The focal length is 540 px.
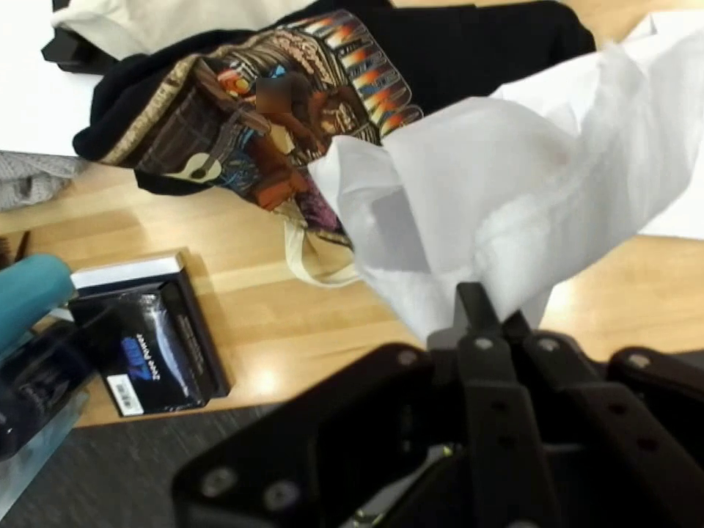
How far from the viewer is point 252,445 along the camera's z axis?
0.301ft

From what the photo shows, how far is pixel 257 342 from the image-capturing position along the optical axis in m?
0.702

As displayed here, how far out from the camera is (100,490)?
2.402m

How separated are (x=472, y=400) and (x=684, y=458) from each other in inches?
1.34

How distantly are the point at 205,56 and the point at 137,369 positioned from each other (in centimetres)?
40.9

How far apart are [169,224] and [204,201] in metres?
0.055

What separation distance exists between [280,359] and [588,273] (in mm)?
395

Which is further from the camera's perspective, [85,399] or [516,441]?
[85,399]

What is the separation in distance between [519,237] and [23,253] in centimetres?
73.2

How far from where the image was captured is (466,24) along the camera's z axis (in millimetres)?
496

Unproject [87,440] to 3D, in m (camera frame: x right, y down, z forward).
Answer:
(-1.081, 0.726, 2.298)

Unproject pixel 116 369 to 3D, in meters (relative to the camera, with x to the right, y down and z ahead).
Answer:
(-0.290, 0.131, 0.691)

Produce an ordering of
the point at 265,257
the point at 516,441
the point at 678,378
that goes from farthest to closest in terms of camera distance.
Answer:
the point at 265,257 > the point at 678,378 > the point at 516,441

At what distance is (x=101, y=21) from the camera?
473 millimetres

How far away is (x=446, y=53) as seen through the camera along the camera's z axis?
49.9 centimetres

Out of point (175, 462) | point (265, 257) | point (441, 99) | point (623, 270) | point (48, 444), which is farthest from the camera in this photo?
point (175, 462)

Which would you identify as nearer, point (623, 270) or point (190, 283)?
point (623, 270)

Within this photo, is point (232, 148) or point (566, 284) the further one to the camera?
point (566, 284)

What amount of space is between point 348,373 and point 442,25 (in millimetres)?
465

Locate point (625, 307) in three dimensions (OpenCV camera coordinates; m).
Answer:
(0.318, 0.051, 0.604)

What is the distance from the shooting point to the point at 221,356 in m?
0.719

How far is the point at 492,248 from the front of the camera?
0.146 metres

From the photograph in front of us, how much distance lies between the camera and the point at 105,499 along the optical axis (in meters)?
2.422
